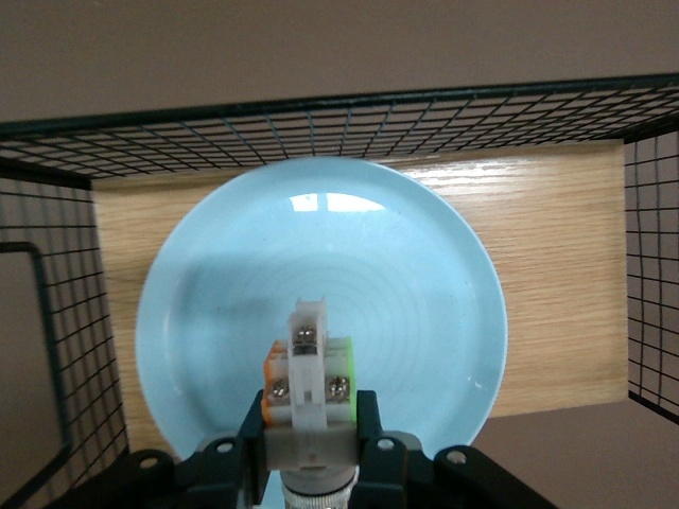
depth check: the pale blue round plate at (414, 277) beyond the white-bodied red button at (308, 375)?
Answer: Yes
How far does point (253, 450) lie from the point of view of this shot (mm)?
Answer: Depth: 124 millimeters.
Now find how far the pale blue round plate at (414, 277) is from the white-bodied red button at (308, 375). Give it in mm.
Answer: Estimated: 108 millimeters.
Point (553, 467) — depth (mm)?
Answer: Roughly 453 millimeters from the viewpoint.
In this picture, how far from the camera is point (394, 21) (mm)?
Answer: Depth: 364 millimeters.
From the camera's viewpoint, is point (587, 477) closer in than point (268, 323)?
Answer: No
In this photo, does point (237, 84) lie less than 700 millimeters from the point the shot was taken from?
Answer: Yes
Tell me the distance between point (237, 84) and point (253, 450). Give it in mm.
Answer: Approximately 324 millimeters.
